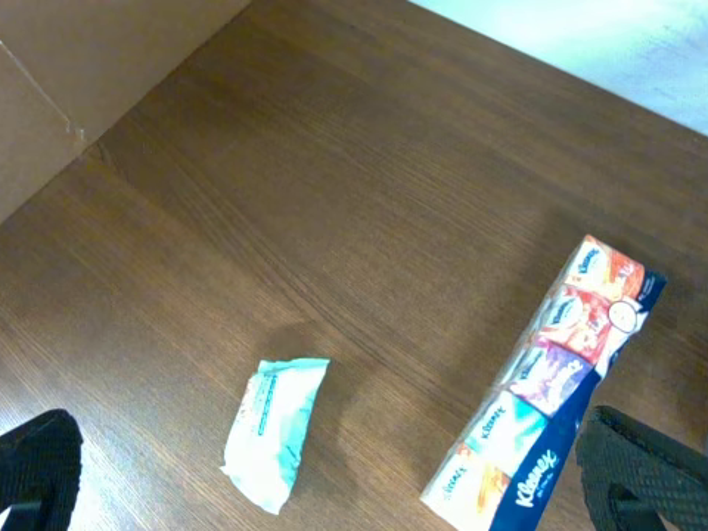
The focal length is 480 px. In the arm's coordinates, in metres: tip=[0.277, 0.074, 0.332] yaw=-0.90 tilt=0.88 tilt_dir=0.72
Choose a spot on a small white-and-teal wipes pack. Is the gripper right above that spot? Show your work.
Small white-and-teal wipes pack: at (269, 428)
Spot straight below the gripper: (370, 473)
Error right in the picture ≈ -0.081 m
Error up in the picture ≈ 0.032 m
Picture right, in the arm's axes = (cos(yaw), sin(yaw)) = (cos(-0.90), sin(-0.90)) = (0.622, -0.783)
Picture up, in the arm's axes = (-sin(yaw), cos(yaw)) = (0.783, 0.622)
Move = error right × picture right + error up × picture up = -0.081 × (0.622, -0.783) + 0.032 × (0.783, 0.622) = (-0.025, 0.083) m
New position = tip + move = (0.277, 0.074) + (-0.025, 0.083) = (0.252, 0.157) m
Distance to move = √((-0.025)² + 0.083²) = 0.087 m
Lined up (within 0.02 m)? 0.087 ≥ 0.02, so no
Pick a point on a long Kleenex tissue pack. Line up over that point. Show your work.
Long Kleenex tissue pack: at (488, 488)
Spot straight below the gripper: (370, 473)
Error right in the picture ≈ 0.087 m
Error up in the picture ≈ -0.011 m
Picture right, in the arm's axes = (cos(yaw), sin(yaw)) = (cos(-0.90), sin(-0.90)) = (0.622, -0.783)
Picture up, in the arm's axes = (-sin(yaw), cos(yaw)) = (0.783, 0.622)
Move = error right × picture right + error up × picture up = 0.087 × (0.622, -0.783) + (-0.011) × (0.783, 0.622) = (0.046, -0.075) m
New position = tip + move = (0.277, 0.074) + (0.046, -0.075) = (0.323, -0.001) m
Distance to move = √(0.046² + (-0.075)²) = 0.088 m
Lined up before moving (within 0.02 m)? 0.088 ≥ 0.02, so no
